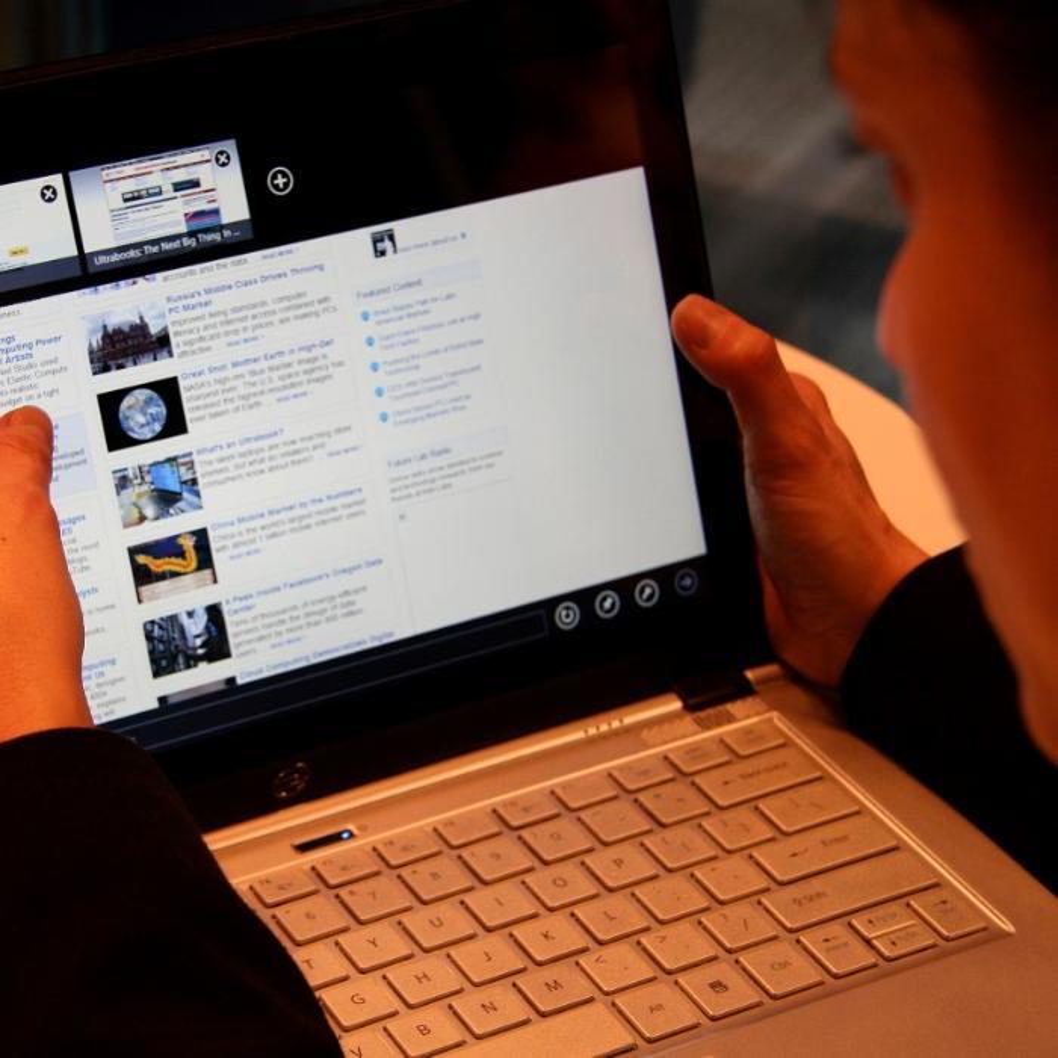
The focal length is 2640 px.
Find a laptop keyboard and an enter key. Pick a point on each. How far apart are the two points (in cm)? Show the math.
Laptop keyboard: at (617, 906), depth ~ 77.0 cm
Enter key: at (824, 848), depth ~ 78.6 cm
Offset in the image plane ~ 6.4 cm
Depth offset = 78.6 - 77.0 = 1.6 cm
Straight-line distance = sqrt(offset in the image plane**2 + depth offset**2) = sqrt(6.4**2 + 1.6**2) = 6.6 cm
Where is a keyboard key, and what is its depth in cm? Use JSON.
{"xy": [561, 1036], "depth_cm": 72.6}
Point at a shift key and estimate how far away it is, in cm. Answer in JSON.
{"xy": [848, 889], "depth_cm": 77.0}
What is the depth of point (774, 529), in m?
0.883
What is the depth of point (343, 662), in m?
0.820
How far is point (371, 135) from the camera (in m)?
0.795
